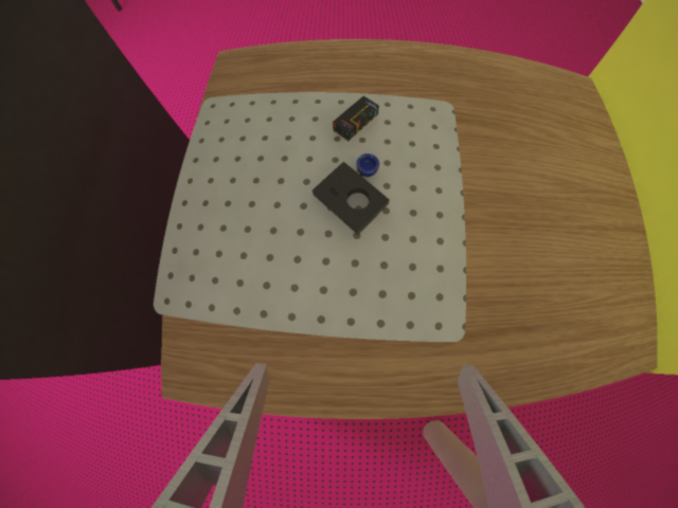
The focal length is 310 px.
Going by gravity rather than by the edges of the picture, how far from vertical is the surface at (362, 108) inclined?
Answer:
Approximately 90 deg
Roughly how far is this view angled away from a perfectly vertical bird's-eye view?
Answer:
Approximately 14 deg
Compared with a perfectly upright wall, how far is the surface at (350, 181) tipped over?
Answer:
Approximately 90 deg
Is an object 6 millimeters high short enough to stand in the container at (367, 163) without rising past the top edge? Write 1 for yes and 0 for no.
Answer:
1
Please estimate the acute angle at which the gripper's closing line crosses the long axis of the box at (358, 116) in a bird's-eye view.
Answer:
Approximately 49 deg
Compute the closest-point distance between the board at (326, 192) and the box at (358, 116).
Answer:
Approximately 46 millimeters
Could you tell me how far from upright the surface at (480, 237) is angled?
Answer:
Approximately 90 deg
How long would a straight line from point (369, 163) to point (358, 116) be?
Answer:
Approximately 76 millimeters
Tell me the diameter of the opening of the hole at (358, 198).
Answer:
Approximately 32 millimeters
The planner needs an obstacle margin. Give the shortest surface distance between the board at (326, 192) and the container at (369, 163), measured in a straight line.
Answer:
Approximately 5 millimeters
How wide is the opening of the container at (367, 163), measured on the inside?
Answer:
Approximately 24 millimeters
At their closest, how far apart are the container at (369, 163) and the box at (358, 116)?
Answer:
Approximately 39 millimeters
